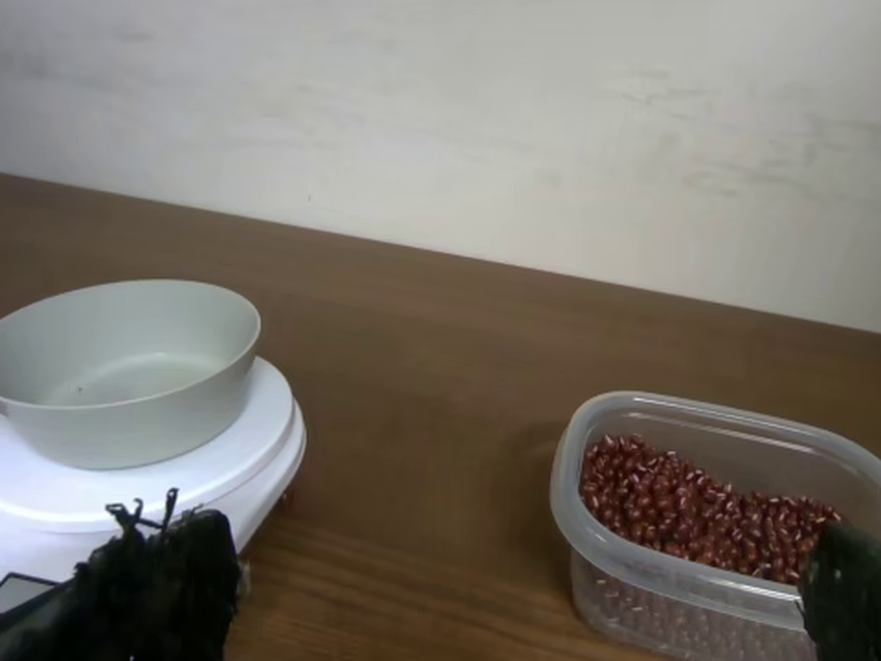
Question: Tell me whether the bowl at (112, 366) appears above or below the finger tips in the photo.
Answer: above

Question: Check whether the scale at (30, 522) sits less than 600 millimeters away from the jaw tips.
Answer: yes

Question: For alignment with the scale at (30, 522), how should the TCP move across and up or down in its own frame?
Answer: left 213 millimeters; down 108 millimeters

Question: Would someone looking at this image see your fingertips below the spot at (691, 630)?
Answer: no

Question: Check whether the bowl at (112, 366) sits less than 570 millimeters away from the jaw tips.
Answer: yes

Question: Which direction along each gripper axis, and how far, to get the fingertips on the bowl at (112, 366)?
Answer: left 234 millimeters; down 85 millimeters; forward 218 millimeters

